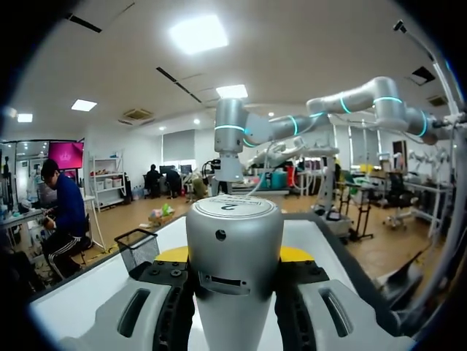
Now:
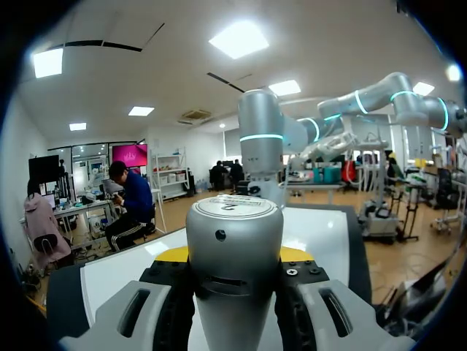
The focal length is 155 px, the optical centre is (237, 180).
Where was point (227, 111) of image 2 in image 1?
[168, 112]
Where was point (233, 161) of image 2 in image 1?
[171, 167]
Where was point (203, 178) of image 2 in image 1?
[140, 183]
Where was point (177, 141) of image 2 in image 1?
[116, 142]
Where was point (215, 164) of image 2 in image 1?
[149, 170]
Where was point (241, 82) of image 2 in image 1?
[187, 82]
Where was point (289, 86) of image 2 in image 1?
[237, 90]
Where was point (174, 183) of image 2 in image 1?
[111, 190]
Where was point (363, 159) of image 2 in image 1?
[305, 165]
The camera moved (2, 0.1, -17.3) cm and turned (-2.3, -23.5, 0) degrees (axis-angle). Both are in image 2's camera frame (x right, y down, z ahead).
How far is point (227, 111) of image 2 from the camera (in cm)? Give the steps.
Match in image 1: (168, 112)
Lens distortion: too large to triangulate
Depth ≈ 435.5 cm
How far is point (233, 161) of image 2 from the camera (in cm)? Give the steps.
Match in image 1: (171, 167)
Lens distortion: too large to triangulate
Depth ≈ 570.7 cm
